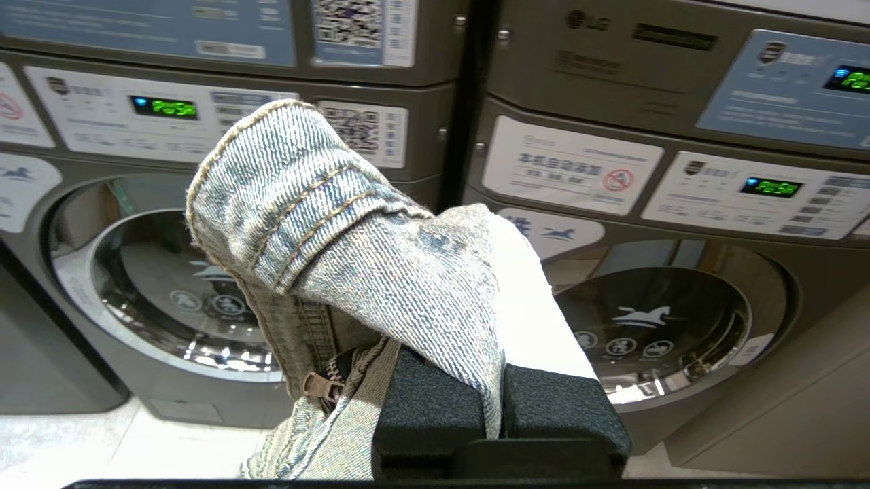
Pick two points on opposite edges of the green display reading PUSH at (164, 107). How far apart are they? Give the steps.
True span ≈ 6.9 cm
Edge pixels: (132, 104), (196, 111)
Span in pixels = sqrt((196 - 132)^2 + (111 - 104)^2) = 64 px
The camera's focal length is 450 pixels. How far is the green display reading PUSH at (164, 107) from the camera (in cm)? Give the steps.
Depth = focal length * true span / span in pixels = 450 * 6.9 / 64 = 48.5 cm
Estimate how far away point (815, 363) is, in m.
0.85
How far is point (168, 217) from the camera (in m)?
0.64
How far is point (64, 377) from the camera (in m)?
0.98
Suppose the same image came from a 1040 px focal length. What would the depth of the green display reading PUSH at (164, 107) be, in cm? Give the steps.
Depth = focal length * true span / span in pixels = 1040 * 6.9 / 64 = 112.1 cm
